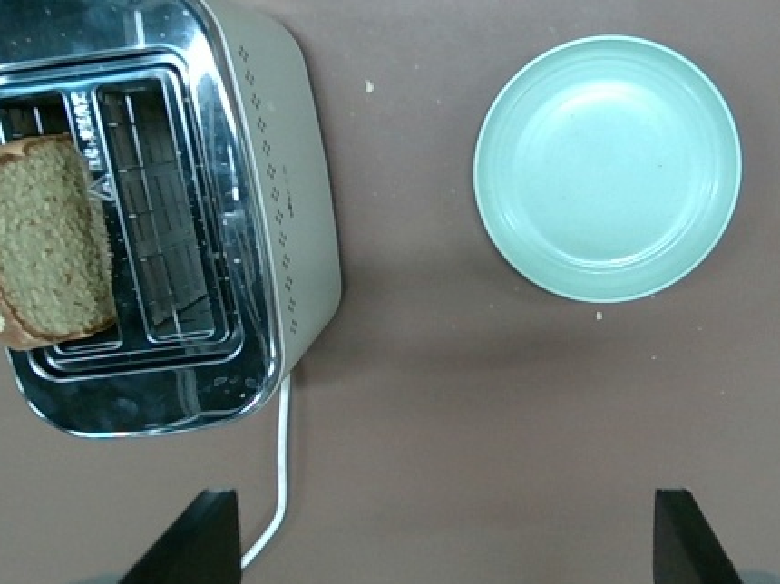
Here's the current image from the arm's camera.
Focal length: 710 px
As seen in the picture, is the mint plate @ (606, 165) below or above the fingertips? above
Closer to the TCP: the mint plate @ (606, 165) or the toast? the toast
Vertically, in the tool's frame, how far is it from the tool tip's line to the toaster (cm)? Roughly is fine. 6cm up
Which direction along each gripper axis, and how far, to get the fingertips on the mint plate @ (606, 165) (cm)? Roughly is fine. 10cm right / 8cm up / 38cm forward
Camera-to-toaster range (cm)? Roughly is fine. 39cm
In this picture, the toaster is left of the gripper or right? left
